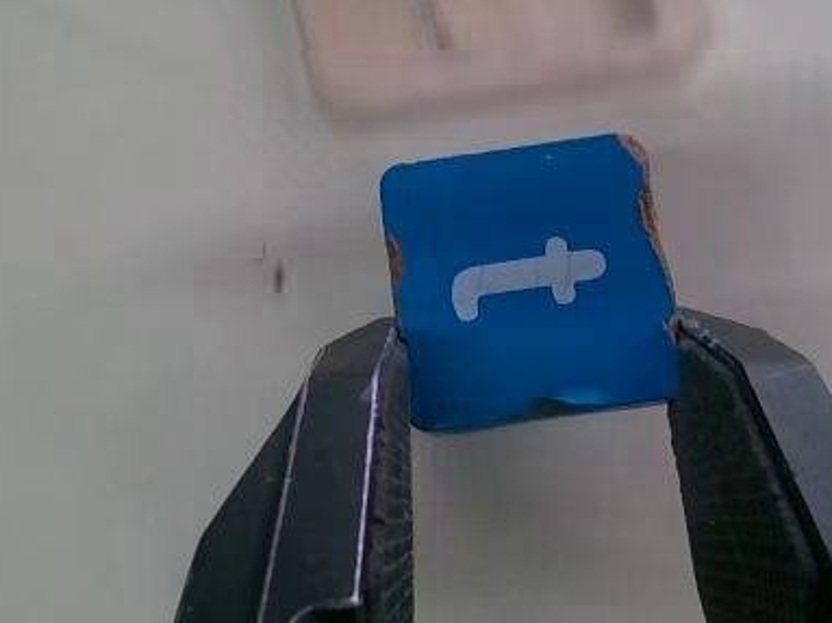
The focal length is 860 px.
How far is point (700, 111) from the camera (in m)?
0.133
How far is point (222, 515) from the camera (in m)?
0.066
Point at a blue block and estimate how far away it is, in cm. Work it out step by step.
Pixel: (531, 281)
Endpoints: (397, 303), (663, 262)
Apparent size = sqrt((663 - 397)^2 + (303 - 262)^2) = 269 px
Physical size: about 3.1 cm
Depth = focal length * physical size / apparent size = 860 * 3.1 / 269 = 9.9 cm
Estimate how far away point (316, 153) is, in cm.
12.4
